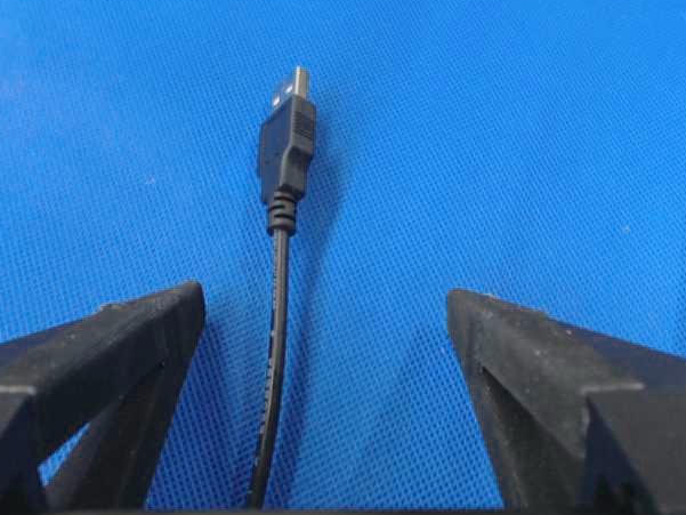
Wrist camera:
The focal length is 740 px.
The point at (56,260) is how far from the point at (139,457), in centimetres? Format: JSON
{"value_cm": 6.8}
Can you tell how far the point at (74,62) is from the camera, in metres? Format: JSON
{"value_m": 0.202}
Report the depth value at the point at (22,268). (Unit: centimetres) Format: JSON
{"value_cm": 17.0}
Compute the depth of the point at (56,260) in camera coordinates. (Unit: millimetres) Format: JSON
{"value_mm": 171}
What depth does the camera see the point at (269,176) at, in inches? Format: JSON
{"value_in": 6.9}
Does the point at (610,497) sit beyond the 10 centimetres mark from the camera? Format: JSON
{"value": false}
